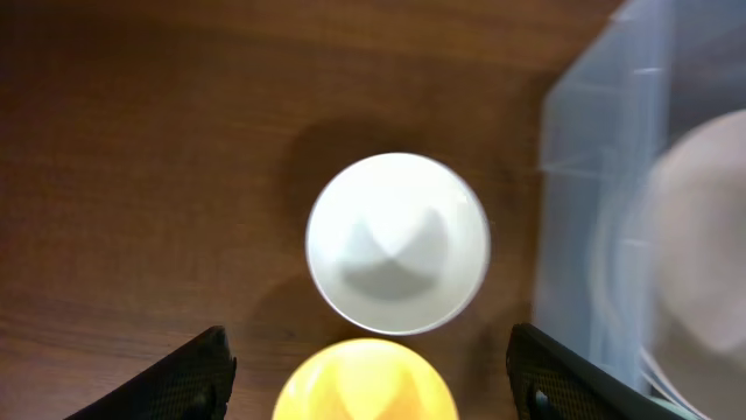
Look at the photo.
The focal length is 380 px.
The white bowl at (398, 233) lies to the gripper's right.
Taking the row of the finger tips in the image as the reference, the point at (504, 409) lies below it.
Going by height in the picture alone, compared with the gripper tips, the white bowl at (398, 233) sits higher.
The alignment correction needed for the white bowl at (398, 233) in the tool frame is 2 cm right and 8 cm down.
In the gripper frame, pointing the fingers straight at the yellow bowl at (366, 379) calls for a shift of 1 cm left and 17 cm down.
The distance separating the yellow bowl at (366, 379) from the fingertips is 21 cm.
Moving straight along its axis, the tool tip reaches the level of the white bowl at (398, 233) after 19 cm.
